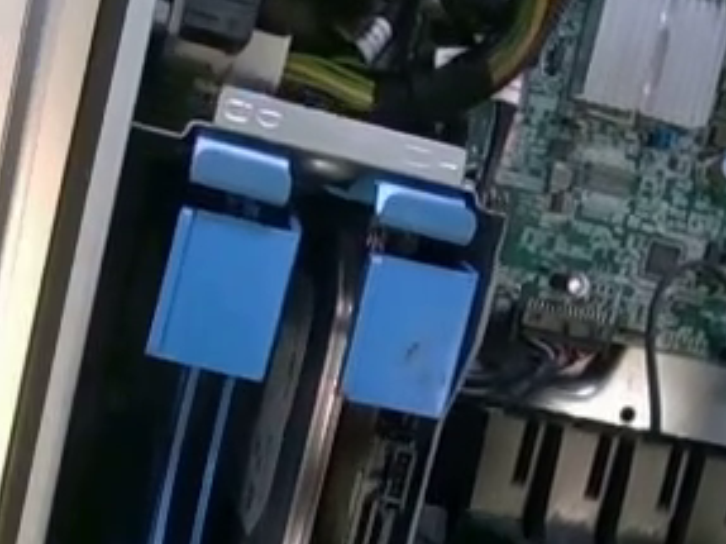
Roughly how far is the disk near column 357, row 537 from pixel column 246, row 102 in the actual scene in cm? 8.2 cm
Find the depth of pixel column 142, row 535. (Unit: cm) 20.5 cm
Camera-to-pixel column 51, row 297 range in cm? 15.0 cm
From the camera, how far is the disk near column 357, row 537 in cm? 18.4 cm
